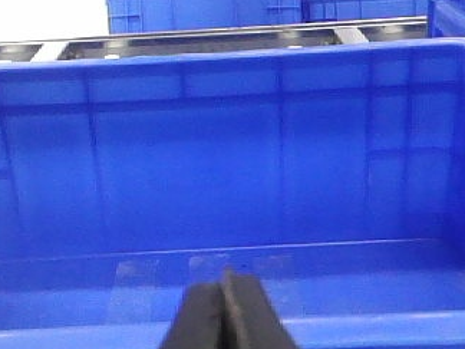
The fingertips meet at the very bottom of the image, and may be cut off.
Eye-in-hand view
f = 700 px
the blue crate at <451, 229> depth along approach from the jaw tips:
37.1 cm.
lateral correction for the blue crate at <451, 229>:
Right.
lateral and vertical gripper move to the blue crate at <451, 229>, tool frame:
Right by 17.9 cm and down by 17.6 cm.
